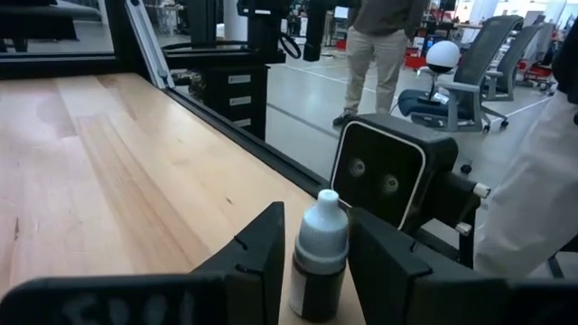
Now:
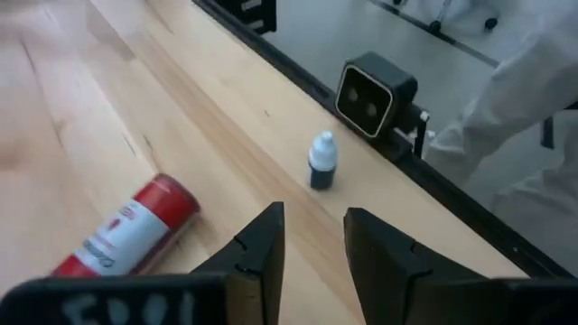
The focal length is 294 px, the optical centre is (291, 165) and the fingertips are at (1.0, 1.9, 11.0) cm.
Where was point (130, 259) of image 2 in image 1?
out of view
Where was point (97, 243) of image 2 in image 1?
out of view
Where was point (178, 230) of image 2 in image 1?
out of view
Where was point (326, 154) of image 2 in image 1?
[328, 235]
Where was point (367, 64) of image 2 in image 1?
[377, 121]
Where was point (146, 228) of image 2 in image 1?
out of view
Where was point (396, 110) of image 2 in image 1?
[430, 181]
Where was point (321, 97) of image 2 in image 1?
[311, 185]
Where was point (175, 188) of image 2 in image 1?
out of view
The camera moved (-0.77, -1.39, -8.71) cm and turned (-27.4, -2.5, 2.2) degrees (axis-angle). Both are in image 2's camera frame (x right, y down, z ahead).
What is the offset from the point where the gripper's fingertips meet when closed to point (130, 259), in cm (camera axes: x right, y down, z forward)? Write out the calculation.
Match in image 1: out of view, so can't triangulate
Depth by eye ≈ 14.5 cm
Right of the camera = (x - centre x) × depth / focal length = (130 - 291) × 14.5 / 294 = -7.9 cm
Down from the camera = (y - centre y) × depth / focal length = (259 - 165) × 14.5 / 294 = 4.6 cm
From the fingertips = (right, down, depth) - fingertips = (-7.9, 4.6, 14.5) - (1.0, 1.9, 11.0) = (-8.9, 2.7, 3.5) cm
Between the fingers? no
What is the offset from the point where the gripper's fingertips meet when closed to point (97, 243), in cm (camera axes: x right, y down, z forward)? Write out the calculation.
Match in image 1: out of view, so can't triangulate
Depth by eye ≈ 14.4 cm
Right of the camera ≈ -9.7 cm
Down from the camera ≈ 3.9 cm
From the fingertips = (right, down, depth) - fingertips = (-9.7, 3.9, 14.4) - (1.0, 1.9, 11.0) = (-10.7, 2.0, 3.4) cm
Between the fingers? no
